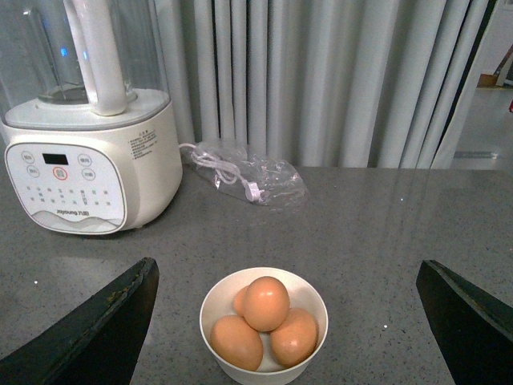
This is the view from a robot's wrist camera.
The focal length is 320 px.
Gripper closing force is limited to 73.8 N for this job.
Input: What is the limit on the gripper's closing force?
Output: 73.8 N
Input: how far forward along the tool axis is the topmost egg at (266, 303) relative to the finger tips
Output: about 116 millimeters
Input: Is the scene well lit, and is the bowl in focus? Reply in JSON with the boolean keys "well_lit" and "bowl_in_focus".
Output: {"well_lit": true, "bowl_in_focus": true}
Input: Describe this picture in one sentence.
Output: A white bowl of brown eggs sits on a dark grey surface between two black gripper fingers, with a white kitchen appliance and a bagged white cable behind it.
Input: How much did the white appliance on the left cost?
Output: Can't tell from the photo.
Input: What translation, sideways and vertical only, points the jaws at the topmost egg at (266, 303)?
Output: 0 millimeters to the left, then 147 millimeters down
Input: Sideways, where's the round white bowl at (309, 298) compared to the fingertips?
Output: 45 millimeters to the right
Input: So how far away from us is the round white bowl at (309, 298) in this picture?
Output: about 321 millimeters
